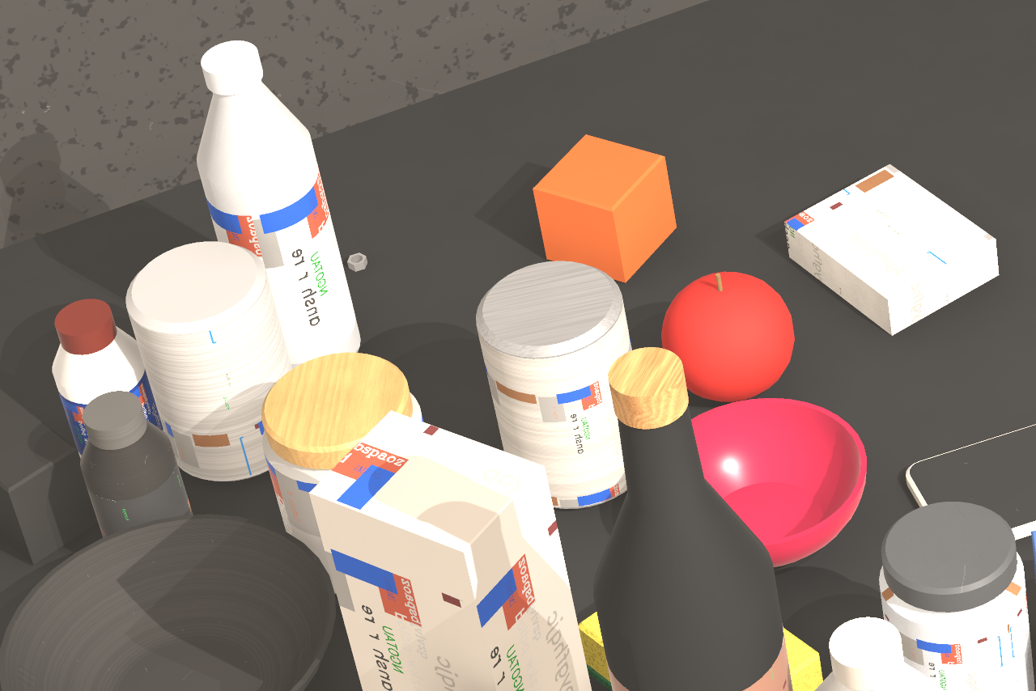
The camera is separated from the can located at (558, 375) by 1.7m.
The segment joining the can located at (558, 375) and the bottle located at (129, 465) has a length of 0.2m.
Seen from the camera, the bottle located at (129, 465) lies at a depth of 1.7m.
The segment joining the surface at (999, 614) and the surface at (609, 318) has a length of 0.3m.
The straight-line distance between the surface at (79, 387) and the surface at (282, 643) is 0.2m.
The surface at (999, 614) is at a depth of 1.5m.
